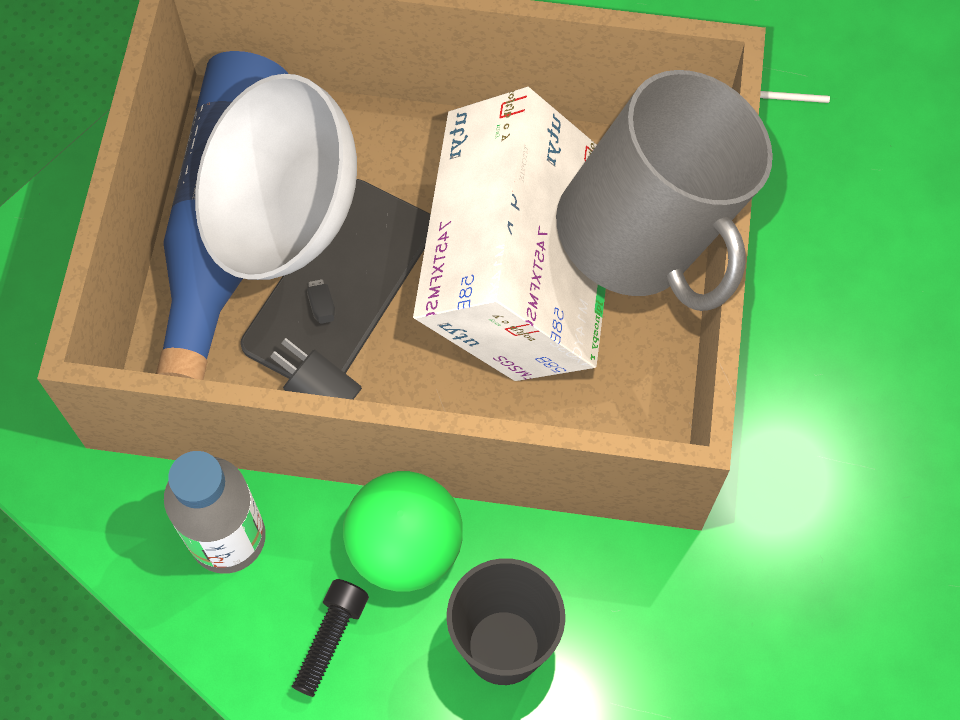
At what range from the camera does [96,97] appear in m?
1.836

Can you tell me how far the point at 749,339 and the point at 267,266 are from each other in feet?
1.059

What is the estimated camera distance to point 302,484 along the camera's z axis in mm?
991

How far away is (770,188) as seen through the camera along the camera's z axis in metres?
1.075

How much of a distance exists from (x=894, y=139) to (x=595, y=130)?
0.212 metres

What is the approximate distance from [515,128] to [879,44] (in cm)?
32.9

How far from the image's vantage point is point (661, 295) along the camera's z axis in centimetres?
103.9

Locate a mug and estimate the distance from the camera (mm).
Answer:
(649, 214), 879 mm

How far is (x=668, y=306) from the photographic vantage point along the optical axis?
3.400 ft

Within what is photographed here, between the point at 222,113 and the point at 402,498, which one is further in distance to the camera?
the point at 222,113

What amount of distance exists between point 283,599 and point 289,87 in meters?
0.320

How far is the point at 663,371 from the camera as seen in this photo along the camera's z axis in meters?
1.018

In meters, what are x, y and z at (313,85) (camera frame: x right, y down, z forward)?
(-0.101, -0.167, 0.936)

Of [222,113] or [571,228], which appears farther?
[222,113]

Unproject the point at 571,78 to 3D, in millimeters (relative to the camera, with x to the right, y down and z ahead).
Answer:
(62, -191, 1044)

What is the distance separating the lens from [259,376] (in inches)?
40.01

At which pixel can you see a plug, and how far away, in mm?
(316,375), 975 mm

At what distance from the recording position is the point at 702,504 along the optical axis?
93.1 centimetres

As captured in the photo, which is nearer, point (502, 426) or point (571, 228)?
point (502, 426)
